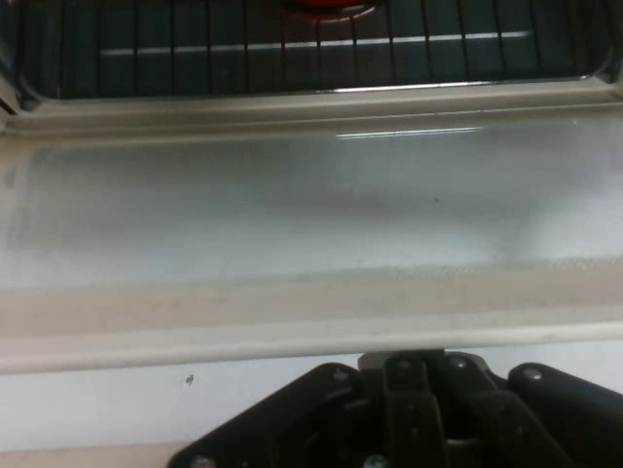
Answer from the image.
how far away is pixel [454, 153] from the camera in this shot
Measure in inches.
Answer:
about 16.5 inches
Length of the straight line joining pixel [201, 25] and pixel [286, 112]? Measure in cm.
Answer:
about 7.7 centimeters
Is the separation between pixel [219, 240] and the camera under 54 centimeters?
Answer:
yes
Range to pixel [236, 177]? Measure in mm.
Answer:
about 412 millimeters
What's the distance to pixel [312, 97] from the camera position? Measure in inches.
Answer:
about 14.0 inches
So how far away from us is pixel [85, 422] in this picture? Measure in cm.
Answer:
about 37.2 centimeters
